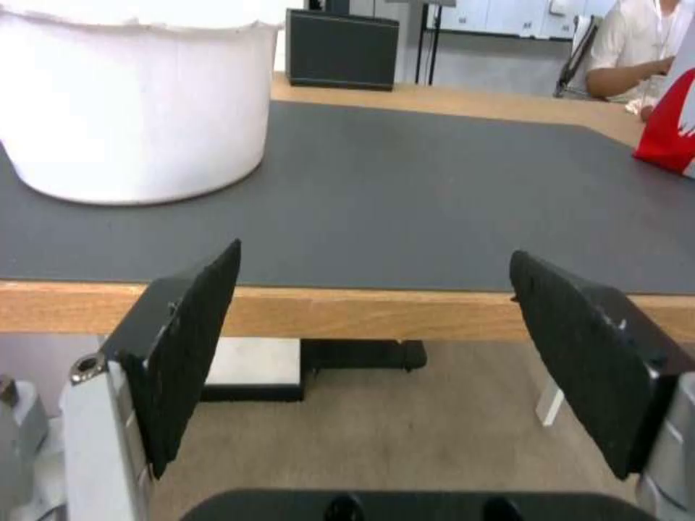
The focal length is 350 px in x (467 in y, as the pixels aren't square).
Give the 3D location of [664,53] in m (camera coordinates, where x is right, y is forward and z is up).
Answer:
(1.556, 1.712, 0.760)

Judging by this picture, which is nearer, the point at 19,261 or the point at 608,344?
the point at 608,344

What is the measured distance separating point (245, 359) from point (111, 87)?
37.71 inches

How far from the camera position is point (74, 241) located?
0.757 ft

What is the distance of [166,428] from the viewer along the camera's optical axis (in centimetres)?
8.4

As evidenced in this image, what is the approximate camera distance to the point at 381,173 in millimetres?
357

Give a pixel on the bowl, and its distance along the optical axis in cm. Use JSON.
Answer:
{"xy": [130, 108], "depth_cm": 22.6}

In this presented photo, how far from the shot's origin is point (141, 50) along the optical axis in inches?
8.31

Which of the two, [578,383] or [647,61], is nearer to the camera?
[578,383]

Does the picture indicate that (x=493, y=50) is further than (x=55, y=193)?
Yes

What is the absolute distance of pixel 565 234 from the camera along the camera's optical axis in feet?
0.980

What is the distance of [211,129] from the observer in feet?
0.853

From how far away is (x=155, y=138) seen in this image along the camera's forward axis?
0.792 ft

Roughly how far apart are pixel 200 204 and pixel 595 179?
0.422 m

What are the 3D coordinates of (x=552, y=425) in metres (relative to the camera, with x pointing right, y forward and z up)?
(0.698, 1.180, -0.414)

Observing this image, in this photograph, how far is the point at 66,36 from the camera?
0.200 metres

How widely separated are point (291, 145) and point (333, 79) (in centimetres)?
31.6

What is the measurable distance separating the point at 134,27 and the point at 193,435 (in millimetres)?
1027
